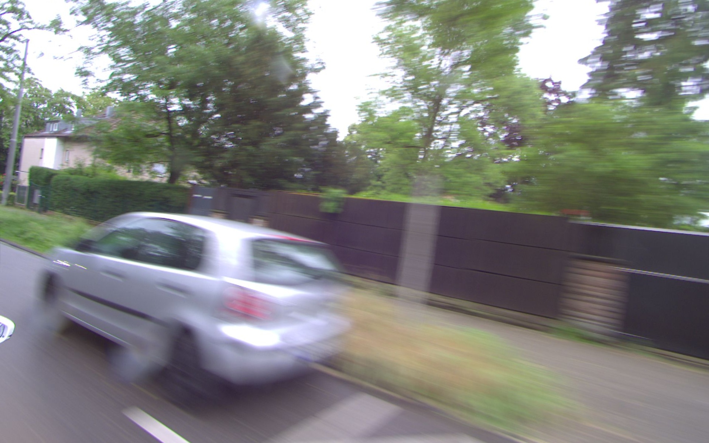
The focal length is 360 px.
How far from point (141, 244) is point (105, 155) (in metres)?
13.2

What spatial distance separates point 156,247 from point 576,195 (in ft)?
26.1

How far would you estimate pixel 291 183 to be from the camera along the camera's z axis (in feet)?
43.6

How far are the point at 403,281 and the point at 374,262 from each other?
34.4 inches

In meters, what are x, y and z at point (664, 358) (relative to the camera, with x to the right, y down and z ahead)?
(5.09, 2.03, 6.03)

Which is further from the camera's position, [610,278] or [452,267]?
[452,267]

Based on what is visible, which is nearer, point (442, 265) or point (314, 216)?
point (442, 265)

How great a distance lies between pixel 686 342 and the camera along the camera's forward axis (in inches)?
241

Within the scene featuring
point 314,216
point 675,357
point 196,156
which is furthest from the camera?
point 196,156

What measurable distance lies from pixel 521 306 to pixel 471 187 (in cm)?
1274

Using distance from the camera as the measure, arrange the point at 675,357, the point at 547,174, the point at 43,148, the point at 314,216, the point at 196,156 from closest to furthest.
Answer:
the point at 675,357 < the point at 547,174 < the point at 314,216 < the point at 196,156 < the point at 43,148

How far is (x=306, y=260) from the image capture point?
3.87 meters

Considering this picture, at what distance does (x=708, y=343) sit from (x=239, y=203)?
11.3m

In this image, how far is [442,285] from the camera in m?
7.86

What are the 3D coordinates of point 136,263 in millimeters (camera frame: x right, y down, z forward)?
(-2053, 288, 3403)

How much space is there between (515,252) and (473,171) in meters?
15.0

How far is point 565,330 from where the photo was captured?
657 centimetres

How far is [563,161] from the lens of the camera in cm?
760

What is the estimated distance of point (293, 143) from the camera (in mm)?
12279

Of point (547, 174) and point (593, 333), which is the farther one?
point (547, 174)

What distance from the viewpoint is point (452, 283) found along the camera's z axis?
7739mm

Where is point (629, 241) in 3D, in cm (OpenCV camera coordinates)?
(494, 19, 658)

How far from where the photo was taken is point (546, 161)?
26.4ft
